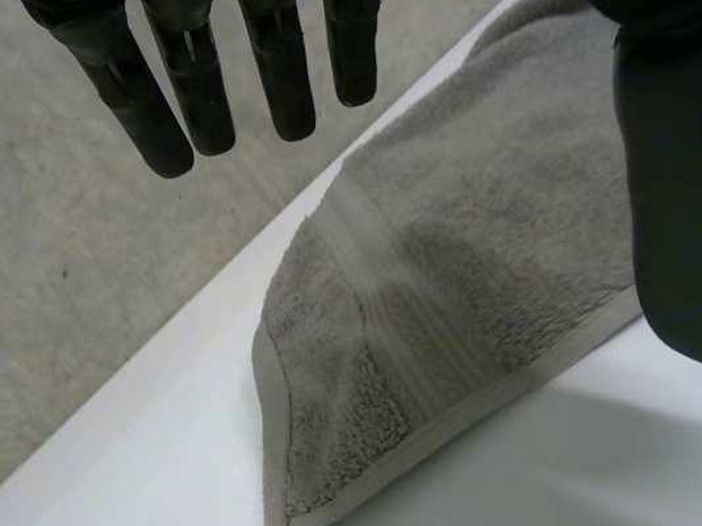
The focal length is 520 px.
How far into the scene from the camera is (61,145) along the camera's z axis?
0.479m

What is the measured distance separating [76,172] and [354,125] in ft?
1.018

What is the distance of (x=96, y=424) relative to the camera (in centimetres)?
42.2

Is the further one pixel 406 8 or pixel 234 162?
pixel 406 8

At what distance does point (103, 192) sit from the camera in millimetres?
498

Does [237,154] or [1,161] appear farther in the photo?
[237,154]

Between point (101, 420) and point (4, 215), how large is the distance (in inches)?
8.01

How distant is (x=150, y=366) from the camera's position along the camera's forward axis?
452 millimetres

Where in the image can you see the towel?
(464, 292)

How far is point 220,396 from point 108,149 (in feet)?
0.989

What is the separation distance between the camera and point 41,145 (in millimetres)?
472

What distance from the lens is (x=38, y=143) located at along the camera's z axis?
0.471 metres

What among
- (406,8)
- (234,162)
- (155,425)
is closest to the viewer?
(155,425)

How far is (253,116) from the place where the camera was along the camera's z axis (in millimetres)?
570

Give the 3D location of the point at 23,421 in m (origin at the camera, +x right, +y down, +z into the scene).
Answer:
(-0.299, 0.145, 0.470)

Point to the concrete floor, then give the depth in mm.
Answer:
(57, 292), 481 mm

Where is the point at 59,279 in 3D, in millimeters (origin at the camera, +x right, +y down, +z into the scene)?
(-271, 15, 482)

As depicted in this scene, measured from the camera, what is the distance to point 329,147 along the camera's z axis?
0.617 m

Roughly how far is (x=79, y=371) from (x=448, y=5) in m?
0.634
